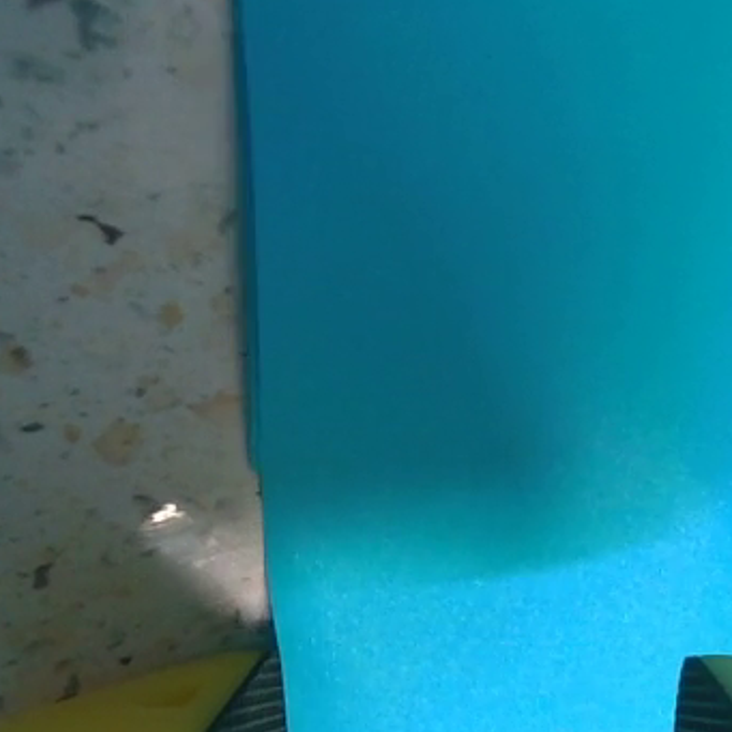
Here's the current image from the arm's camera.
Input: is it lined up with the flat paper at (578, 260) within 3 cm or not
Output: Nope
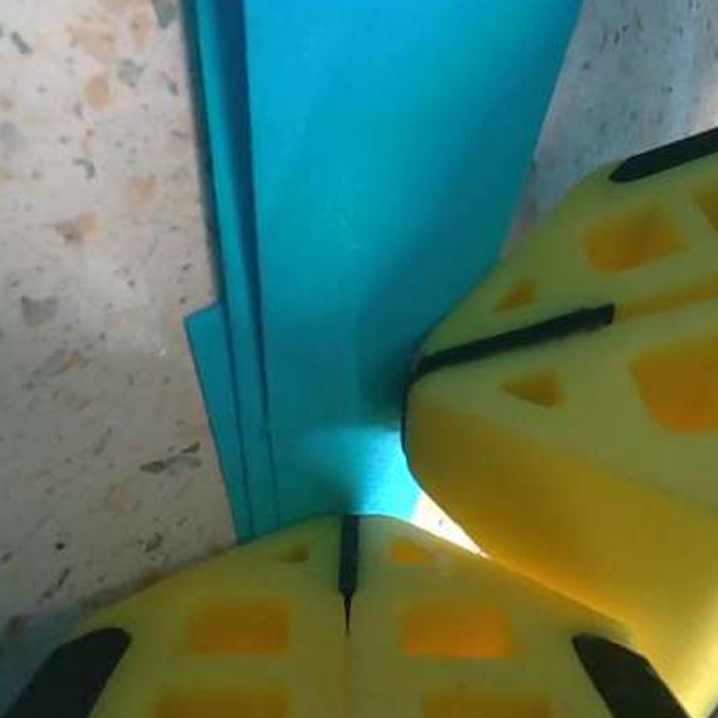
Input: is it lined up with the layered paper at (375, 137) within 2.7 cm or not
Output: Nope
